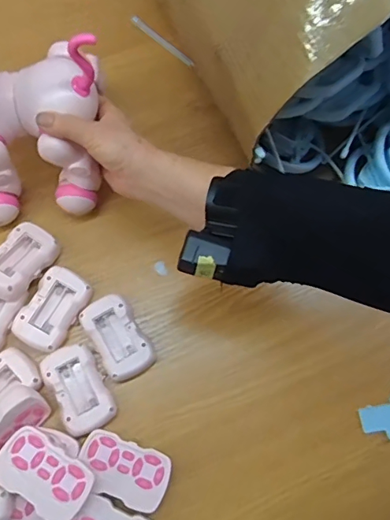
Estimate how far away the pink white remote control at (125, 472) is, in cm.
45.6
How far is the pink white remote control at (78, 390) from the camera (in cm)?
47.6
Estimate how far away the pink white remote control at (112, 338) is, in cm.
49.3
